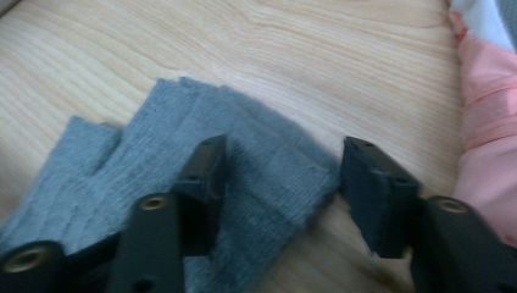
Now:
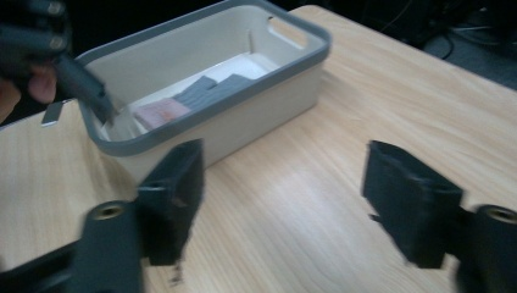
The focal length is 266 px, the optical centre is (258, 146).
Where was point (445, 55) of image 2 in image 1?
out of view
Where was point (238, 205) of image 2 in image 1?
[49, 39]
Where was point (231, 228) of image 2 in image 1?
[41, 67]
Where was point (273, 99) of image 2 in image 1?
out of view
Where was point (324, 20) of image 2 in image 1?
out of view
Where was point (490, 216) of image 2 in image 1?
on the gripper
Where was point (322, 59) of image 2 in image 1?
out of view
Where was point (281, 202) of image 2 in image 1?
[107, 13]
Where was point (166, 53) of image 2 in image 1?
out of view
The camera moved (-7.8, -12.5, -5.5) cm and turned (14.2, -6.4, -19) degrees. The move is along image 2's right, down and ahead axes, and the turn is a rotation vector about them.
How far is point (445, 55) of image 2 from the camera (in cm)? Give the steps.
In image 1: out of view, so can't triangulate
Estimated depth ≈ 138.9 cm
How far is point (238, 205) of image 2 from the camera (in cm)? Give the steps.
In image 1: (49, 39)
Lens distortion: small
With the camera's turn undone = (49, 39) rotated by (-14.2, 6.4, 19) degrees = (136, 66)
Parallax in y = 66 − 205 = -139 px
Pixels from centre = 66 − 146 = -80 px
Depth = (focal length × move down − pixels from centre × move ahead) ÷ parallax = (266 × (-12.5) − (-80) × (-5.5)) ÷ (-139) = (-3325 − 440) ÷ (-139) = -3765 ÷ (-139) = 27.1 cm
